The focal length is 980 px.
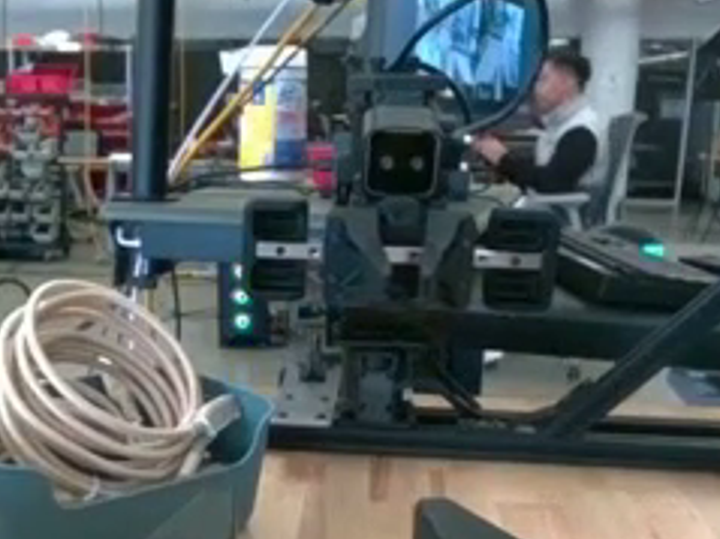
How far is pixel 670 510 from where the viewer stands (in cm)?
51.0

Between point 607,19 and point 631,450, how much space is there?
3934 millimetres

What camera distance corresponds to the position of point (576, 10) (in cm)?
425.7

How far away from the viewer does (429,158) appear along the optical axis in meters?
0.565

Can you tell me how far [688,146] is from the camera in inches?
165.09

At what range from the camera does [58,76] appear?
4318 millimetres

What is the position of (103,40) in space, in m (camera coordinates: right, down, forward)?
(-1.159, -1.020, 4.379)

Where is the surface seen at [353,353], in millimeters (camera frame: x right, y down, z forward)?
(-7, 61, 701)

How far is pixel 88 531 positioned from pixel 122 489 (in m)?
0.032

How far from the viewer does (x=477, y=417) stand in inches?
25.26

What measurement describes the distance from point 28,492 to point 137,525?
0.184 ft

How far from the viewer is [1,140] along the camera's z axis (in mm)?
4258

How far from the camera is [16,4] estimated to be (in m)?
4.382

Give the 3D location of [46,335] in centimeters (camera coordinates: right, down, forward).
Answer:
(-17.5, 3.7, 52.5)

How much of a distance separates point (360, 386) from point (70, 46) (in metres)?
4.051

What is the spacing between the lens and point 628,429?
63.8cm
